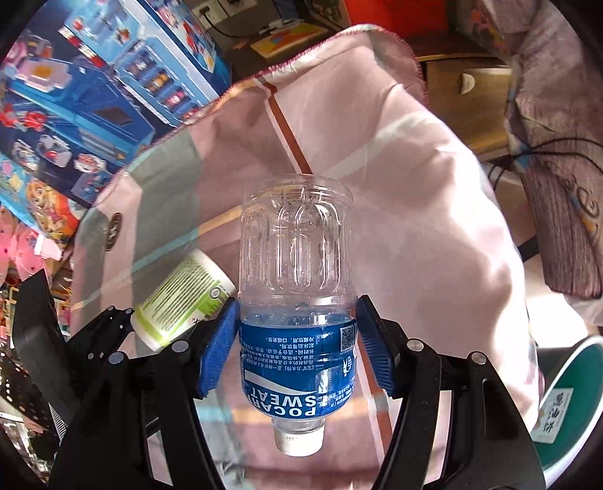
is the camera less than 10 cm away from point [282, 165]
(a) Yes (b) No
(b) No
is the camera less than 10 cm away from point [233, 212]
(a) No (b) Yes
(a) No
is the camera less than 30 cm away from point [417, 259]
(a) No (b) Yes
(b) Yes
